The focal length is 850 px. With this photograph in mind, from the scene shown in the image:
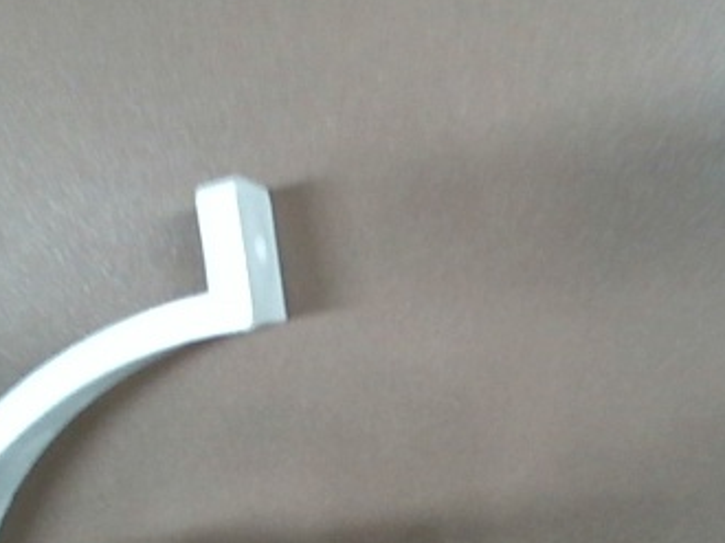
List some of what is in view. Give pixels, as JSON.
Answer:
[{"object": "white curved bracket", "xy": [31, 451]}]

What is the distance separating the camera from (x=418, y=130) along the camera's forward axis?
0.16m

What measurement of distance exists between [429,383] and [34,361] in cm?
7.9

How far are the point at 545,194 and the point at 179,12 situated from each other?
0.08m

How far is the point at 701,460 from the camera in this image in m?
0.16

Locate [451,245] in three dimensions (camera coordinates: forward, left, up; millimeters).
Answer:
(162, -17, 5)

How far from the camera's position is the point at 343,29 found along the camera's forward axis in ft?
0.53

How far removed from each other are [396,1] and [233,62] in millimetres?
32

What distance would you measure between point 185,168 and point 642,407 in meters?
0.10

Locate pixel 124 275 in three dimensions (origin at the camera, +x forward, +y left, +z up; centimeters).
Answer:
(16.8, 4.7, -0.1)

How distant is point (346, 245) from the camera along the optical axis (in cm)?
16.3

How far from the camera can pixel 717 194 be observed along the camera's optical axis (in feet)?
0.51

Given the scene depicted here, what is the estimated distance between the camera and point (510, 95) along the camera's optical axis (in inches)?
6.26

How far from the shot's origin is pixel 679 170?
0.16 metres

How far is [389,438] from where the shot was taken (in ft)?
0.54
